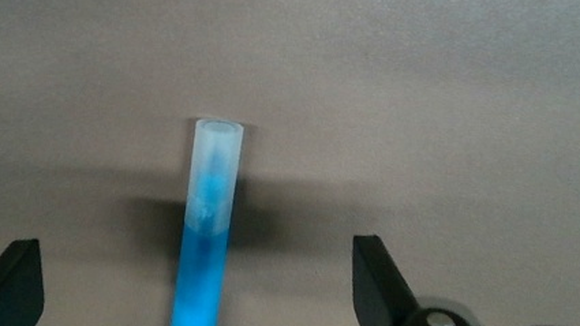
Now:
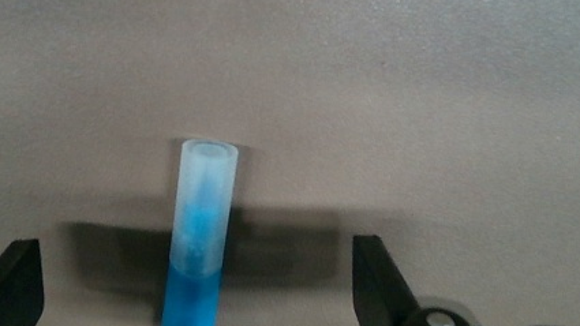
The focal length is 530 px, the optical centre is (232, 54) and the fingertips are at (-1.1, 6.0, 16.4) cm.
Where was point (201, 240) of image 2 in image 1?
[212, 204]
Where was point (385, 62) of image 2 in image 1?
[368, 52]
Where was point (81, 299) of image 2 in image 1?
[106, 254]
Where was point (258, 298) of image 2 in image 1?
[261, 256]
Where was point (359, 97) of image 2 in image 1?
[346, 83]
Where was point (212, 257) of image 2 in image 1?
[220, 218]
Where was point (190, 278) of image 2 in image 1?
[202, 237]
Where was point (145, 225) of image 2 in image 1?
[163, 191]
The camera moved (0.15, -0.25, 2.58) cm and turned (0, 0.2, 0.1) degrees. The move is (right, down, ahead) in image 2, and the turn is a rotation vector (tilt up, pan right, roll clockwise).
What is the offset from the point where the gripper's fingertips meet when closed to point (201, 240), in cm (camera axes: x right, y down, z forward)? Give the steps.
Same point in image 1: (212, 204)
Lens distortion: small
Corrected for the turn = (212, 204) rotated by (0, -0.2, -0.1) degrees = (210, 204)
Shift in y = 204 - 240 = -36 px
Pixels from centre = 204 - 54 = 150 px
Depth = (focal length * move down - pixels from centre * move ahead) / shift = (530 * (-0.25) - 150 * 2.58) / (-36) = (-132.5 - 387) / (-36) = -519.5 / (-36) = 14.4 cm
Right of the camera = (x - centre x) * depth / focal length = (201 - 232) * 14.4 / 530 = -0.8 cm
Down from the camera = (y - centre y) * depth / focal length = (240 - 54) * 14.4 / 530 = 5.1 cm
From the fingertips = (right, down, depth) - fingertips = (-0.8, 5.1, 14.4) - (-1.1, 6.0, 16.4) = (0.3, -0.9, -2.0) cm
Would the fingertips close on that exact spot? maybe
